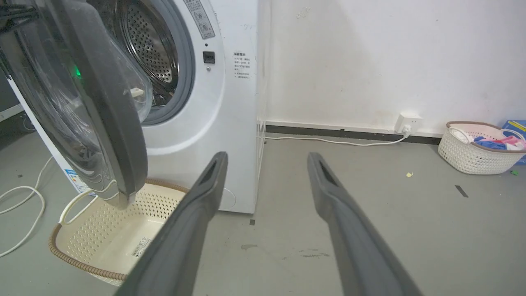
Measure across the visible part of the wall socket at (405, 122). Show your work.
Physical size ≈ 11.3 cm
Edges: (396, 121), (420, 125)
Apparent size = √((420 - 396)² + (125 - 121)²) = 24 px
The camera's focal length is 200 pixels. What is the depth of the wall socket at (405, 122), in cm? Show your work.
Depth = focal length × physical size / apparent size = 200 × 11.3 / 24 = 94.2 cm
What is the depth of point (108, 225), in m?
0.565
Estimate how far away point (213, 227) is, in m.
0.626
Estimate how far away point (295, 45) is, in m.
0.834
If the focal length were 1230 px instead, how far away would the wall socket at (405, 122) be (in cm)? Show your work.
Depth = focal length × physical size / apparent size = 1230 × 11.3 / 24 = 579.1 cm
